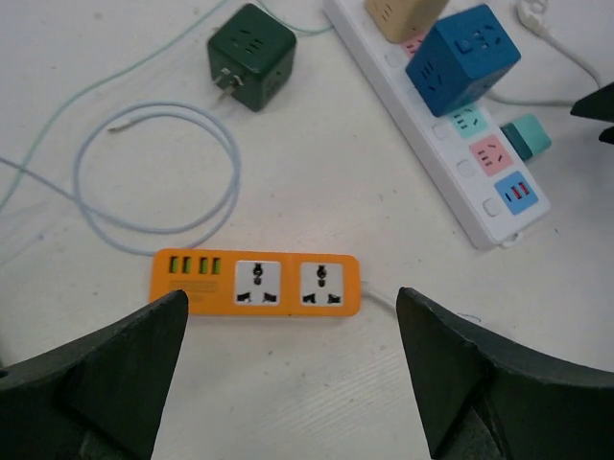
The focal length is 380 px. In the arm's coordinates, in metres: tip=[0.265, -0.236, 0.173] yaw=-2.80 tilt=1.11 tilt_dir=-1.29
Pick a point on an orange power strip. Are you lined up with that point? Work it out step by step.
Orange power strip: at (223, 282)
Spot straight below the gripper: (275, 312)
Offset right in the picture ≈ -0.039 m
Offset up in the picture ≈ 0.022 m
Picture right, in the arm's axes = (cos(yaw), sin(yaw)) = (cos(-2.80), sin(-2.80)) = (-0.942, -0.335)
Picture up, in the arm's axes = (-sin(yaw), cos(yaw)) = (0.335, -0.942)
Move = offset right · picture right + offset up · picture up = -0.039 · (-0.942, -0.335) + 0.022 · (0.335, -0.942) = (0.044, -0.008) m
Goal = tip + move = (0.265, -0.236) + (0.044, -0.008) = (0.309, -0.244) m
Distance to move = √(0.044² + (-0.008)²) = 0.045 m
Lined up (within 0.02 m)? 0.045 ≥ 0.02, so no
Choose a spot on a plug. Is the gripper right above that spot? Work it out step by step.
Plug: at (252, 48)
Spot straight below the gripper: (275, 312)
Offset right in the picture ≈ -0.026 m
Offset up in the picture ≈ 0.208 m
Picture right, in the arm's axes = (cos(yaw), sin(yaw)) = (cos(-2.80), sin(-2.80)) = (-0.942, -0.335)
Picture up, in the arm's axes = (-sin(yaw), cos(yaw)) = (0.335, -0.942)
Move = offset right · picture right + offset up · picture up = -0.026 · (-0.942, -0.335) + 0.208 · (0.335, -0.942) = (0.094, -0.187) m
Goal = tip + move = (0.265, -0.236) + (0.094, -0.187) = (0.359, -0.423) m
Distance to move = √(0.094² + (-0.187)²) = 0.209 m
Lined up (within 0.02 m)? 0.209 ≥ 0.02, so no
